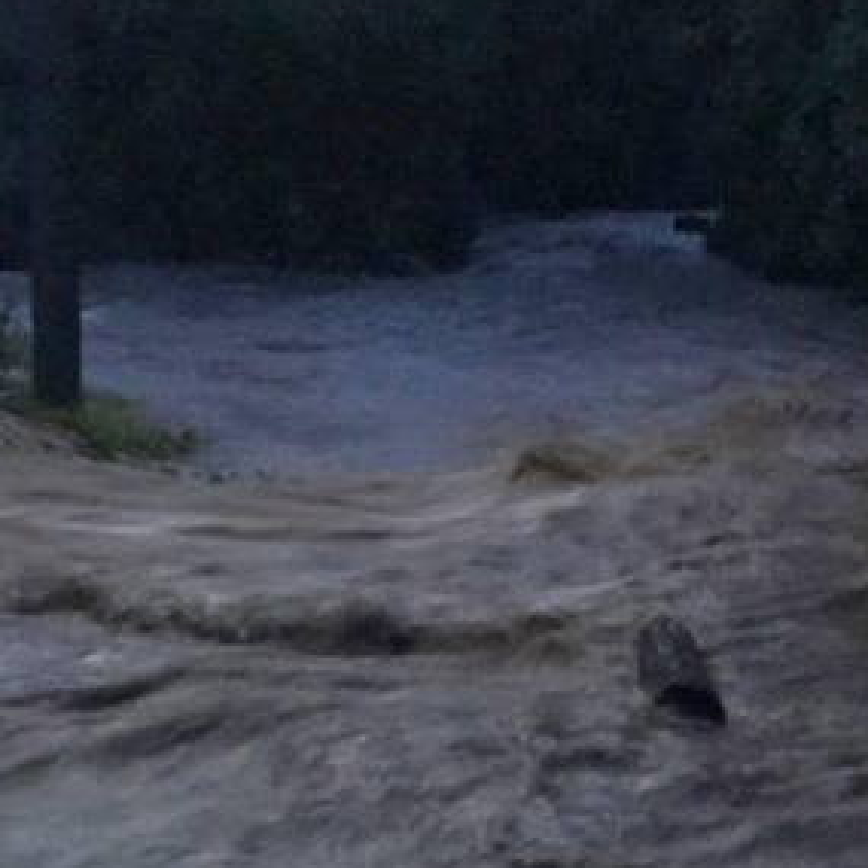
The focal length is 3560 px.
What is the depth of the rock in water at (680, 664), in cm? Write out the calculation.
Endpoints: (663, 614), (709, 728)
True size: about 23.1 cm
Apparent size = sqrt((709 - 663)^2 + (728 - 614)^2) = 123 px
Distance from the camera = focal length * true size / apparent size = 3560 * 23.1 / 123 = 668.6 cm
